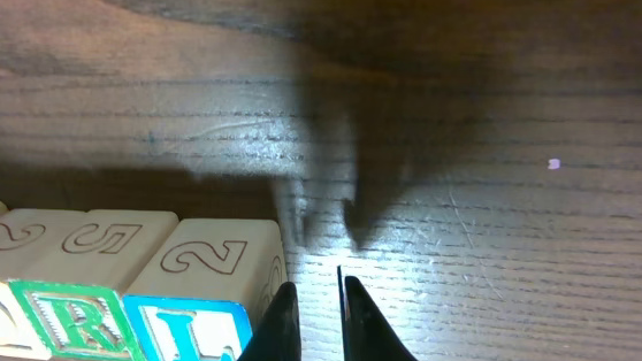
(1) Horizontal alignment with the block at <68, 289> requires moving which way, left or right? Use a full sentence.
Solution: The side of the gripper that the block at <68, 289> is on is the left.
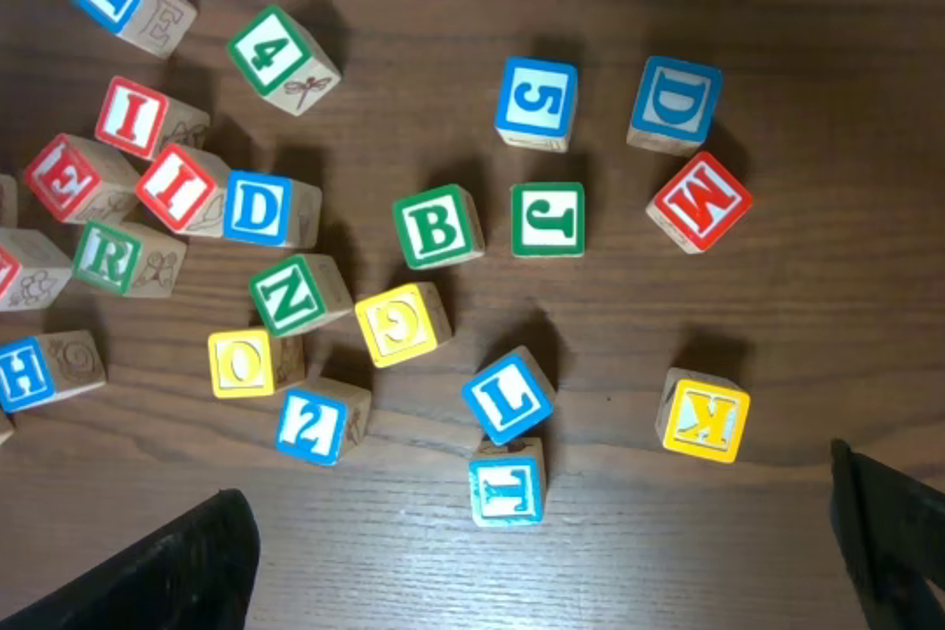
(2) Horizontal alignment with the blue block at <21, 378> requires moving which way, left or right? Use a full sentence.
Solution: The side of the gripper that the blue block at <21, 378> is on is the left.
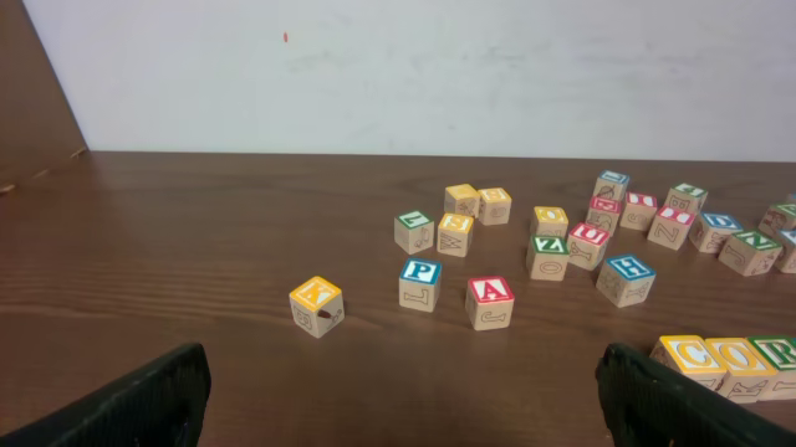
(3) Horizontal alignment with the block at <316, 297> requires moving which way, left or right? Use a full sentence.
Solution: The side of the gripper that the block at <316, 297> is on is the left.
